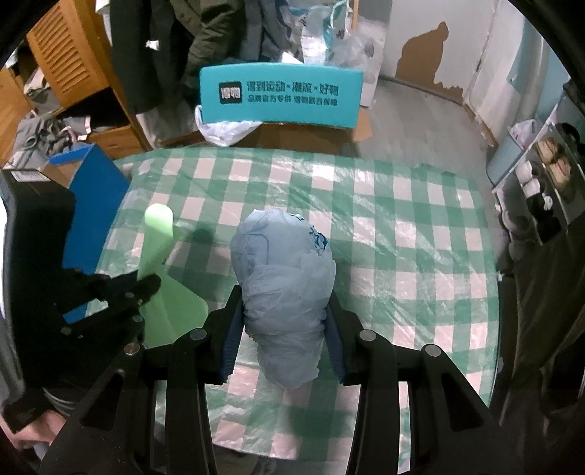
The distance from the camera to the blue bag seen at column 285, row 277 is 0.10 m.
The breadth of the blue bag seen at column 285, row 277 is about 0.04 m.
